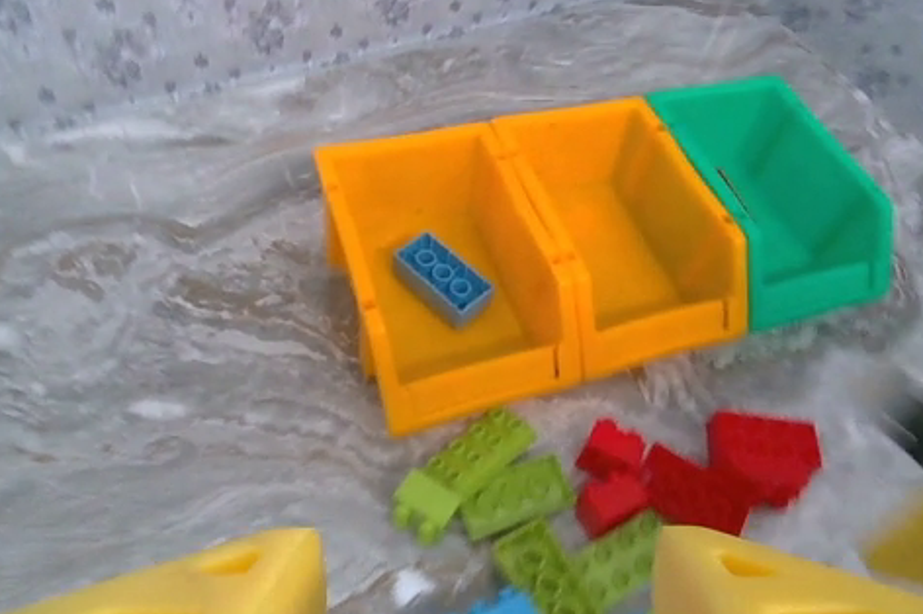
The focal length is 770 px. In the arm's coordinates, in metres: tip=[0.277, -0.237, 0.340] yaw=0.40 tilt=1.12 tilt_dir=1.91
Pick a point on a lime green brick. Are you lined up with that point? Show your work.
Lime green brick: at (530, 489)
Going straight down, the gripper lands: below the picture
Error right in the picture ≈ 0.067 m
Error up in the picture ≈ 0.146 m
Picture right, in the arm's axes = (cos(yaw), sin(yaw)) = (cos(0.40), sin(0.40)) = (0.921, 0.389)
Picture up, in the arm's axes = (-sin(yaw), cos(yaw)) = (-0.389, 0.921)
Move = error right × picture right + error up × picture up = 0.067 × (0.921, 0.389) + 0.146 × (-0.389, 0.921) = (0.005, 0.161) m
Goal = tip + move = (0.277, -0.237) + (0.005, 0.161) = (0.282, -0.076) m
Distance to move = √(0.005² + 0.161²) = 0.161 m
Lined up (within 0.02 m)? 0.161 ≥ 0.02, so no
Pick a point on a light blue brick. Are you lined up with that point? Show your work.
Light blue brick: at (431, 268)
Going straight down, the gripper lands: below the picture
Error right in the picture ≈ 0.003 m
Error up in the picture ≈ 0.291 m
Picture right, in the arm's axes = (cos(yaw), sin(yaw)) = (cos(0.40), sin(0.40)) = (0.921, 0.389)
Picture up, in the arm's axes = (-sin(yaw), cos(yaw)) = (-0.389, 0.921)
Move = error right × picture right + error up × picture up = 0.003 × (0.921, 0.389) + 0.291 × (-0.389, 0.921) = (-0.110, 0.269) m
Goal = tip + move = (0.277, -0.237) + (-0.110, 0.269) = (0.167, 0.032) m
Distance to move = √((-0.110)² + 0.269²) = 0.291 m
Lined up (within 0.02 m)? 0.291 ≥ 0.02, so no
